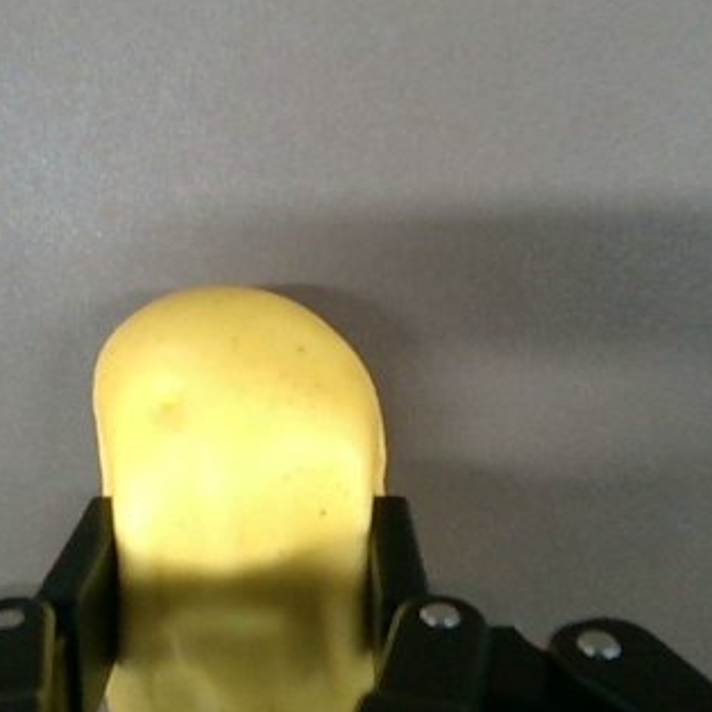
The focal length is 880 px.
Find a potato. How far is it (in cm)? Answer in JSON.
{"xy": [241, 481], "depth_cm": 14.4}
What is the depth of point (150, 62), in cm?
17.7
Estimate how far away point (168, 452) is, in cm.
14.6
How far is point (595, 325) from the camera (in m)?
0.174
